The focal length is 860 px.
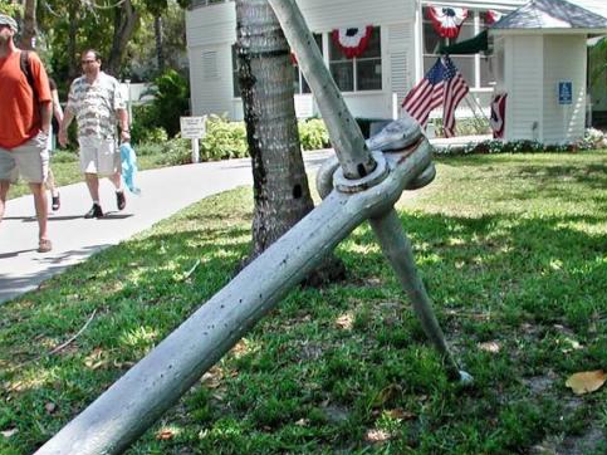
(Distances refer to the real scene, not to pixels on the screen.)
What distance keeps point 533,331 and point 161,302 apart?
7.15 ft

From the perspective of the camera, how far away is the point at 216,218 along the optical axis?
8.53 m

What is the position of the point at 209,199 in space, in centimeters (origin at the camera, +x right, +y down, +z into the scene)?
(-112, -33, 1027)

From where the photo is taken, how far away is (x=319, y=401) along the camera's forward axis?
11.5 feet

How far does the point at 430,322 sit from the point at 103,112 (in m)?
6.06

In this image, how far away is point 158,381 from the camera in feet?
6.66

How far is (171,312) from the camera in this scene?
15.8 feet

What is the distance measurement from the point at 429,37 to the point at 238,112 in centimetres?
573

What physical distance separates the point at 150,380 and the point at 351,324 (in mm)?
2418

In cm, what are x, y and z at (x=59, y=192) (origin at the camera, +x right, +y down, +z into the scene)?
(-320, -45, 1139)

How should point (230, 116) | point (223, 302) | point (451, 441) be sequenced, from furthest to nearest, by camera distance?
1. point (230, 116)
2. point (451, 441)
3. point (223, 302)

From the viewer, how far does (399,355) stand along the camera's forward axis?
385cm

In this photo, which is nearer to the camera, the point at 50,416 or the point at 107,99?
the point at 50,416

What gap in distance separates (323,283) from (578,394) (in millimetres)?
2061

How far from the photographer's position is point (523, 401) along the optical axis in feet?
10.9

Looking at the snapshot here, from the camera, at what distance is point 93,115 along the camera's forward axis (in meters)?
8.34

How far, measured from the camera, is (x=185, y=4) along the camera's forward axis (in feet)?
83.2

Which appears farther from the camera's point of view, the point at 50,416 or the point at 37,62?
the point at 37,62

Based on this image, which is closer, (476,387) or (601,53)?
(476,387)

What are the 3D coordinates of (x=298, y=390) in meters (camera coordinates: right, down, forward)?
(-0.02, 0.68, 3.58)

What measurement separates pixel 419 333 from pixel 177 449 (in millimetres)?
1467

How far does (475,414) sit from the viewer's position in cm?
323

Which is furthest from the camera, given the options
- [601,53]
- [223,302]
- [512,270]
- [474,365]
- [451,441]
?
[601,53]
